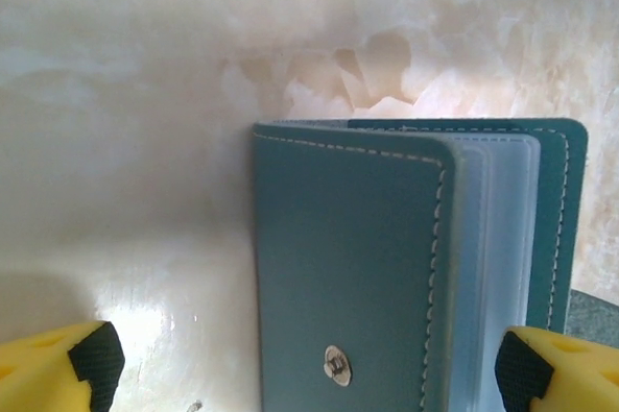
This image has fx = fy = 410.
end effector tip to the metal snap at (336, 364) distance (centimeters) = 1.1
